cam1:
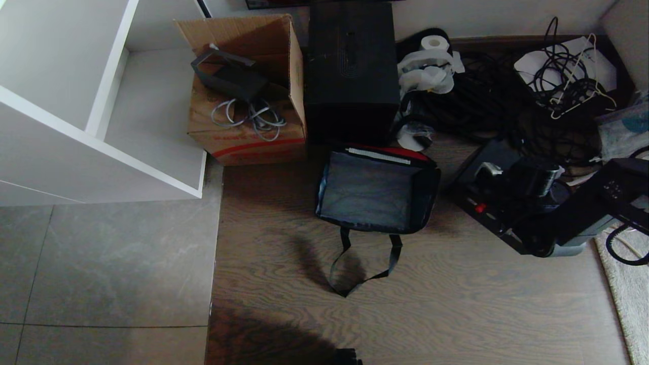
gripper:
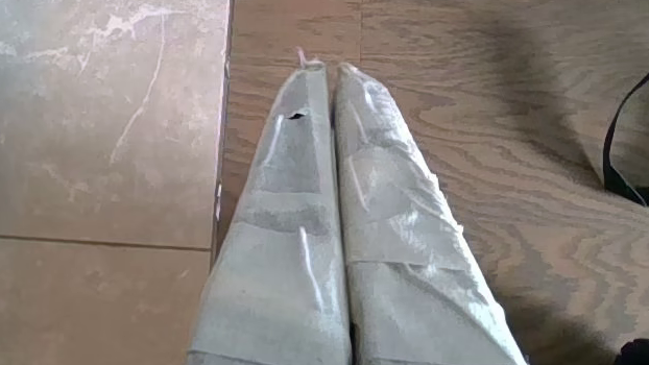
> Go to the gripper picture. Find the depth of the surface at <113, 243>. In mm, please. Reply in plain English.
Its depth is about 607 millimetres.
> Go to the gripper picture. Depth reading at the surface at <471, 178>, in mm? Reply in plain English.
663 millimetres, roughly.
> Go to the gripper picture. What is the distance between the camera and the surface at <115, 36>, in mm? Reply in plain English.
That's 635 millimetres.
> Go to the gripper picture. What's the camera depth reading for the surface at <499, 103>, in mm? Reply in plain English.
It's 672 millimetres away.
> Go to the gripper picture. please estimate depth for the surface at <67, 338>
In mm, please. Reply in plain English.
591 millimetres or so.
